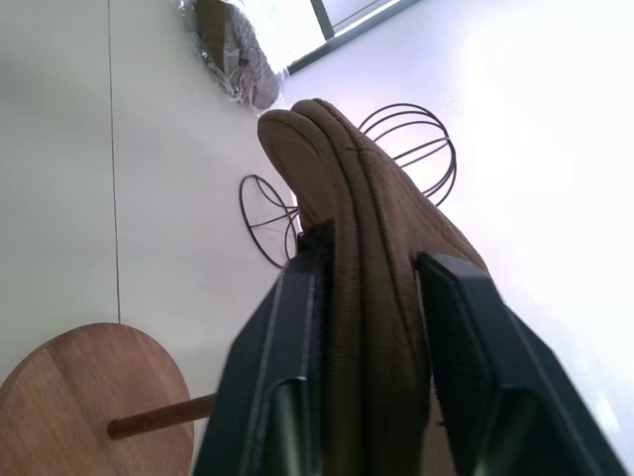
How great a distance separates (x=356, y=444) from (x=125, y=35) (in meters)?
0.530

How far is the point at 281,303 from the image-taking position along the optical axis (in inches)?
2.56

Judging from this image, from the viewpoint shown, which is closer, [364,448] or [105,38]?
[364,448]

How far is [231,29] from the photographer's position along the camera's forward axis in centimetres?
56.7

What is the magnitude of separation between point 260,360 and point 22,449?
0.712ft

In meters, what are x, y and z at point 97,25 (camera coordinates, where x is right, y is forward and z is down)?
(-0.233, 0.417, -0.230)

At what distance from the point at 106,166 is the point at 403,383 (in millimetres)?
351

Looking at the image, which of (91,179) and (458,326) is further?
(91,179)

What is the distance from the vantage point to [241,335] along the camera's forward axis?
0.207 ft

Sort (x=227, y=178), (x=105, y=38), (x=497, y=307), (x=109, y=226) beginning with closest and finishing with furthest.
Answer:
(x=497, y=307), (x=109, y=226), (x=105, y=38), (x=227, y=178)

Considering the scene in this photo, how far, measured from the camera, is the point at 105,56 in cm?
40.9

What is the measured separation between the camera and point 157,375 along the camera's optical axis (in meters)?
0.289

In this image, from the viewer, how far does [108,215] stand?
0.324 meters

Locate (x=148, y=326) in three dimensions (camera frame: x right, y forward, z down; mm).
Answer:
(-134, 318, 73)

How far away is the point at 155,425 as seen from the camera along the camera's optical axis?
8.97 inches

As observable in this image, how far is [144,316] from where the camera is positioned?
1.042 ft

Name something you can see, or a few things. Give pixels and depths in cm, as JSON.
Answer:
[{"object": "cap", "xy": [369, 222], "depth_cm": 8.3}]

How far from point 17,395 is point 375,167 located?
231mm
